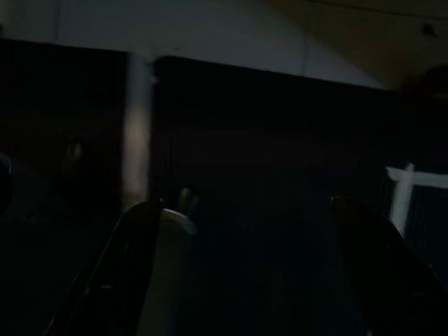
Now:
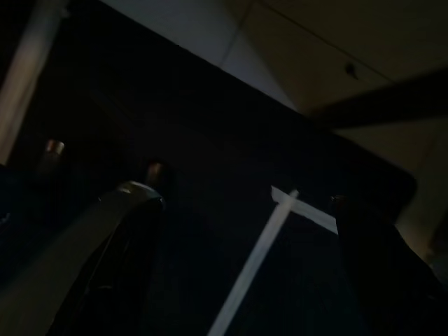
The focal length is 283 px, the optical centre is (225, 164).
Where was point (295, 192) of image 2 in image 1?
[411, 165]
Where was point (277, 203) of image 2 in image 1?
[396, 181]
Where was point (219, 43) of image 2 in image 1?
[294, 53]
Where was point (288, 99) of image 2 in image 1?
[375, 81]
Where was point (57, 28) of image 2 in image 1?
[152, 95]
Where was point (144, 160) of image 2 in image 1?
[263, 185]
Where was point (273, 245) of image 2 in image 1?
[407, 223]
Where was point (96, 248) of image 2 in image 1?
on the gripper
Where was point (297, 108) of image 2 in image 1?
[386, 87]
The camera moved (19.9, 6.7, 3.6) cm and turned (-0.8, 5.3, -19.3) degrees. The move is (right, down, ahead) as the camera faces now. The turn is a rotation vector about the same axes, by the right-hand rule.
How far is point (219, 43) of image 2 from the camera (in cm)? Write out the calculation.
Match in image 1: (294, 53)
Lens distortion: small
Without the rotation = (294, 53) rotated by (0.8, -5.3, 19.3) degrees = (300, 75)
Disparity in x = 300 − 219 = 81 px
Pixels from centre = 300 − 225 = 75 px
Depth = (focal length × move right − pixels from centre × move ahead) / disparity = (283 × 19.9 − 75 × 3.6) / 81 = (5631.7 − 270) / 81 = 5361.7 / 81 = 66.2 cm
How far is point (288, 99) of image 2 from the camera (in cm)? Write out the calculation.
Match in image 1: (375, 81)
Lens distortion: small
Without the rotation = (375, 81) rotated by (0.8, -5.3, 19.3) degrees = (362, 128)
Disparity in x = 362 − 288 = 74 px
Pixels from centre = 362 − 225 = 137 px
Depth = (focal length × move right − pixels from centre × move ahead) / disparity = (283 × 19.9 − 137 × 3.6) / 74 = (5631.7 − 493.2) / 74 = 5138.5 / 74 = 69.4 cm
